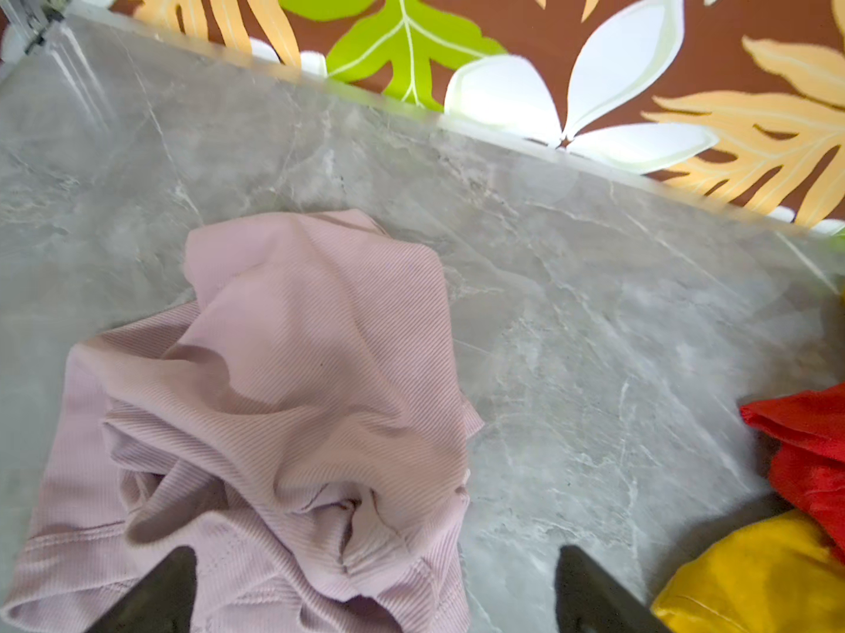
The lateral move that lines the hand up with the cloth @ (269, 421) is 42mm left.
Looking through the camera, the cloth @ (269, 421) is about 163mm away.
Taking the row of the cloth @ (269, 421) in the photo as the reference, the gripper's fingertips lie below it.
